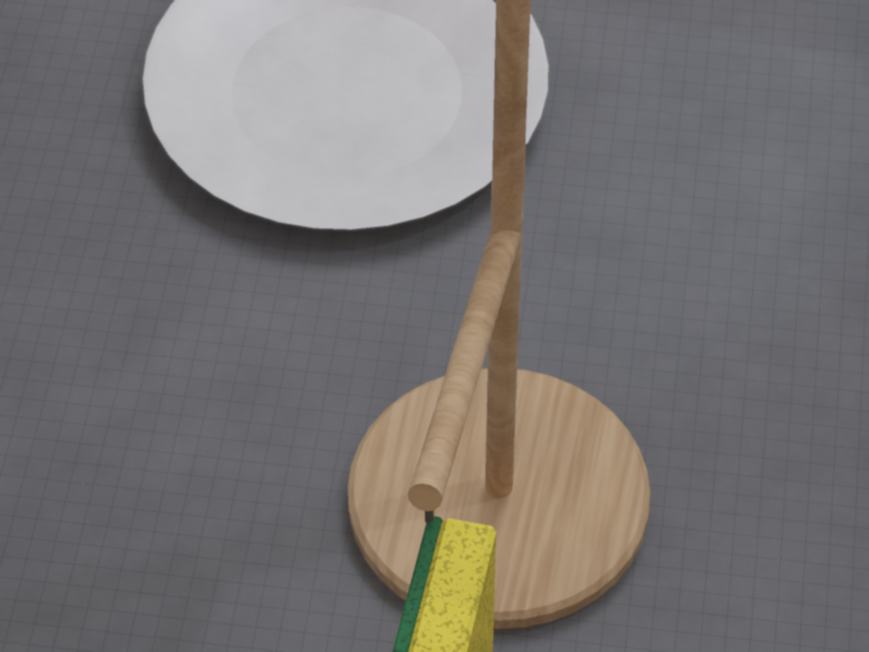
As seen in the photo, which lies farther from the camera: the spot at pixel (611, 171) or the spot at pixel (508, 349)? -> The spot at pixel (611, 171) is deeper.
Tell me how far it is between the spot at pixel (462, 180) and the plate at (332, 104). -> Around 0.3ft, point to point.
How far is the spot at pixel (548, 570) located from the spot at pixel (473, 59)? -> Somewhere around 1.1ft.
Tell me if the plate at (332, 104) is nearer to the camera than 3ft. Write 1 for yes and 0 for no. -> 0
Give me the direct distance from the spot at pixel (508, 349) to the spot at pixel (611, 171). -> That's roughly 0.9ft.
